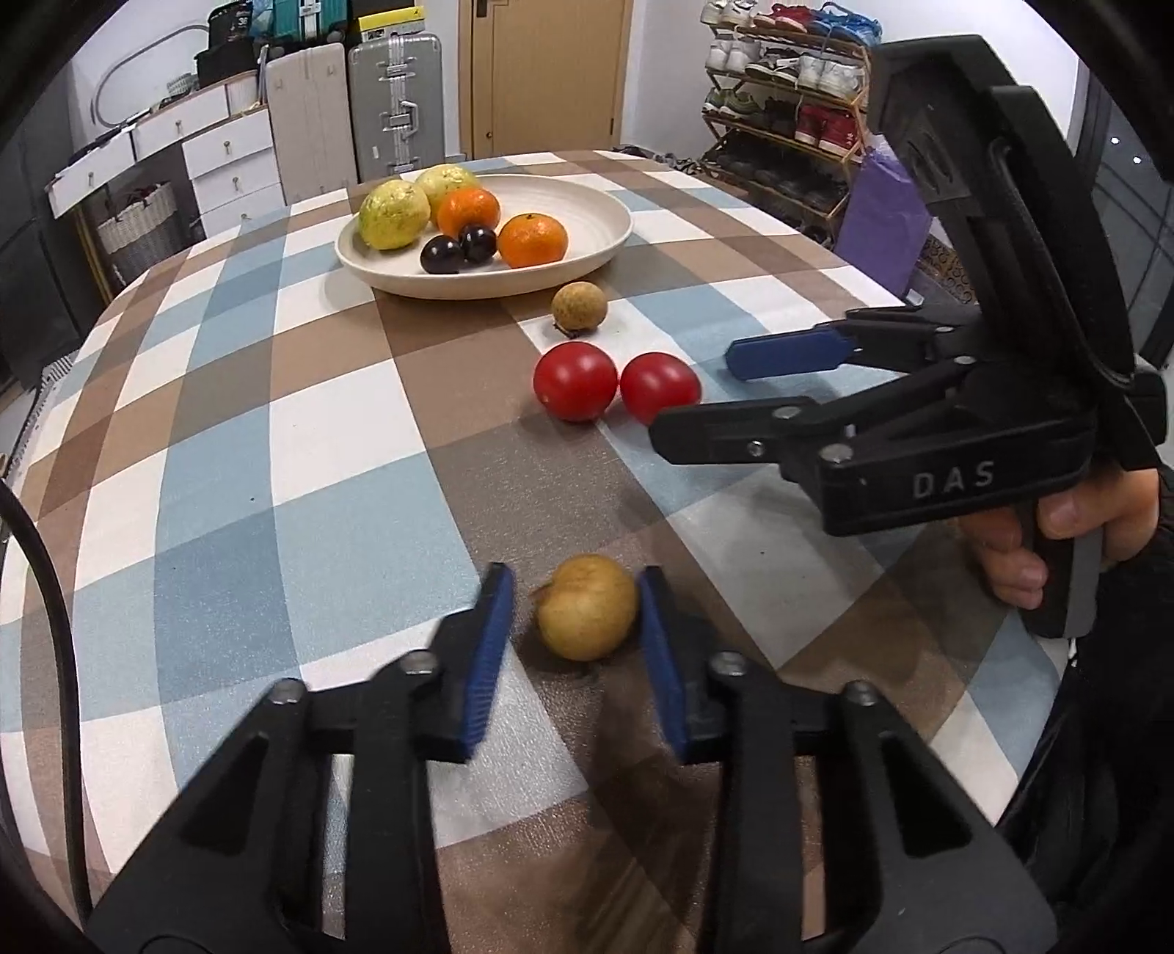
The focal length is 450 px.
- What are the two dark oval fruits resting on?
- A pale round plate
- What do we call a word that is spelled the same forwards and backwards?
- It is called a palindrome.
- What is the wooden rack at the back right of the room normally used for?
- Storing shoes
- What would you say the width of the near-edge longan near x=587, y=616 is?
- Something like 2.9 centimeters.
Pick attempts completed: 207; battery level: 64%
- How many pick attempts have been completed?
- 207 pick attempts
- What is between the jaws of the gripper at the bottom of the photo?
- A small round yellowish-brown fruit is between the jaws.
